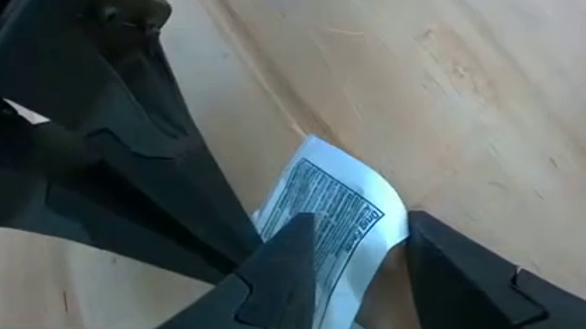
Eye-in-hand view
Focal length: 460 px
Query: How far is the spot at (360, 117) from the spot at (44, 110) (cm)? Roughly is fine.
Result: approximately 7 cm
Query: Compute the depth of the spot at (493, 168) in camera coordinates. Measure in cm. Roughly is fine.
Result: approximately 10 cm
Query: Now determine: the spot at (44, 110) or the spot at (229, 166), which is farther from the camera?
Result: the spot at (229, 166)
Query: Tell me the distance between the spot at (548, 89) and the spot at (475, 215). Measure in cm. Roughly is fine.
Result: approximately 3 cm
